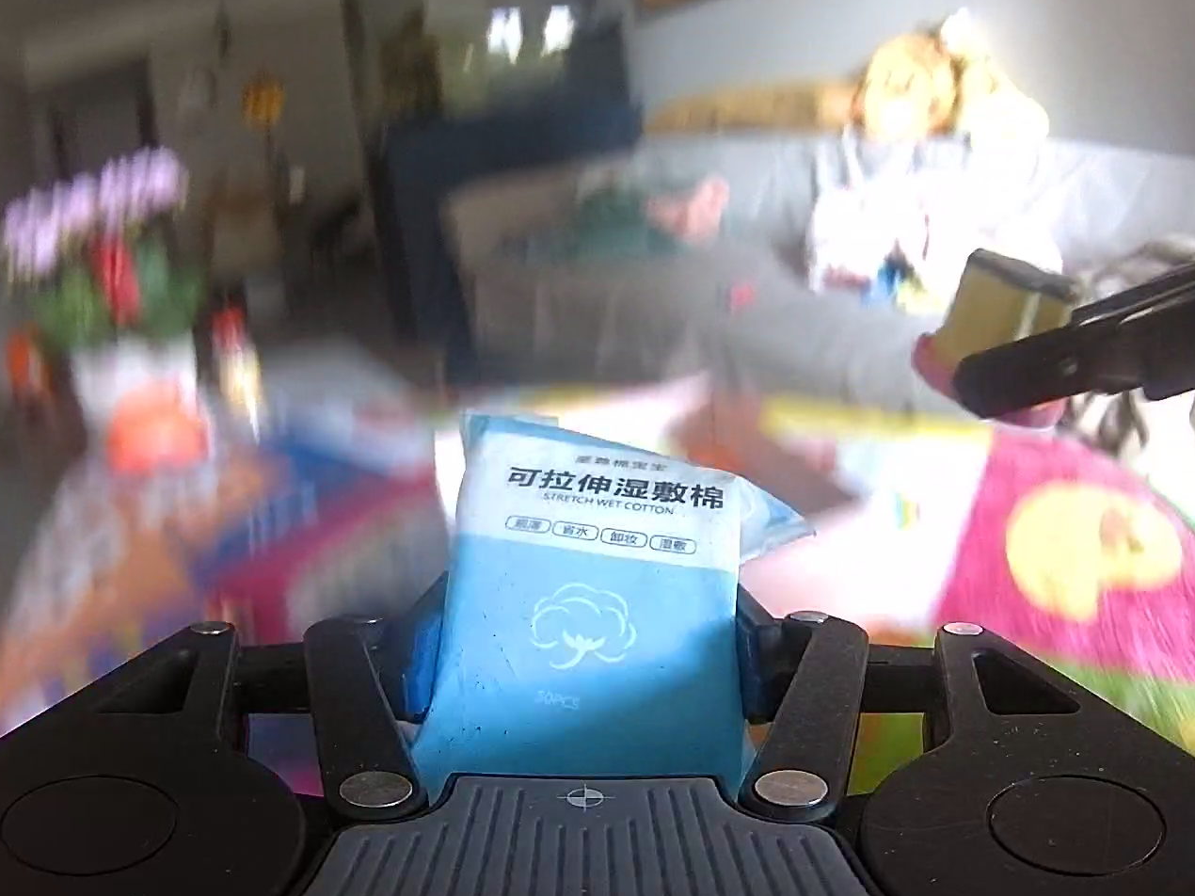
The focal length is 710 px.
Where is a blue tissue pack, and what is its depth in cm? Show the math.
Location: (587, 653)
Endpoints: (445, 603), (735, 651)
Apparent size = √((735 - 445)² + (651 - 603)²) = 294 px
True size ≈ 4.9 cm
Depth = focal length × true size / apparent size = 710 × 4.9 / 294 = 11.8 cm
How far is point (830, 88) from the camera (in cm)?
155.4
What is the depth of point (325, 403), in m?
1.14
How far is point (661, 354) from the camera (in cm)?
131.3
